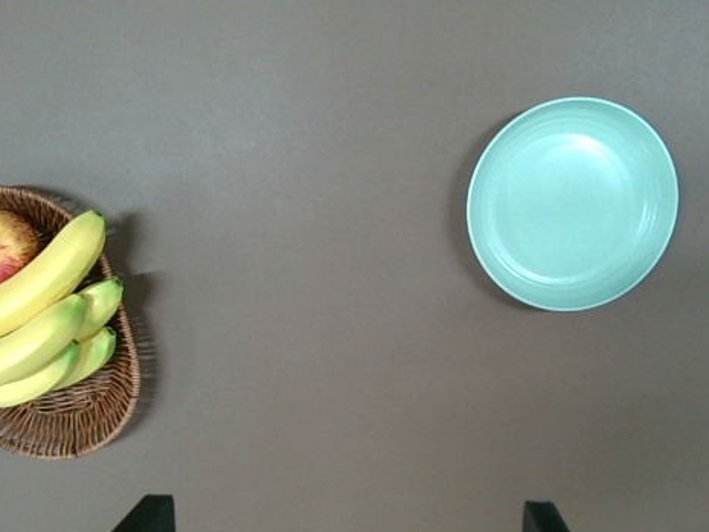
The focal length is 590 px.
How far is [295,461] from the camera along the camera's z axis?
63.2 centimetres

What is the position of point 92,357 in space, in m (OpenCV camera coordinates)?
(-0.251, 0.088, 0.575)

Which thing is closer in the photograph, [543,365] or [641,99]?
[641,99]

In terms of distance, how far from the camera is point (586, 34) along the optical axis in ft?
1.796

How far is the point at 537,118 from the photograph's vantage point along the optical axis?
0.547 m

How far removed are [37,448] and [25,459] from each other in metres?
0.052

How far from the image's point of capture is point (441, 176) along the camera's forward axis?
1.886 feet

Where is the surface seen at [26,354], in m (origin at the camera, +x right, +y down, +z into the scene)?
(-0.286, 0.078, 0.525)

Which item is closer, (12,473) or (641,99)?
(641,99)

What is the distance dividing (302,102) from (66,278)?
10.50 inches

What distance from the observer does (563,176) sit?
0.564m

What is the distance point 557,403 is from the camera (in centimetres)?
60.4

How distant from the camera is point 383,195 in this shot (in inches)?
22.88

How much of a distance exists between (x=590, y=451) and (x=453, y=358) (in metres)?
0.185

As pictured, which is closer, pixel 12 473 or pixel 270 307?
pixel 270 307

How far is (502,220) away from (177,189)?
0.317 metres

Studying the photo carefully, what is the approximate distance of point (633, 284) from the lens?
1.830 feet

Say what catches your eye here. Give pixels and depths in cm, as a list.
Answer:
- table (348, 531): 64.2 cm
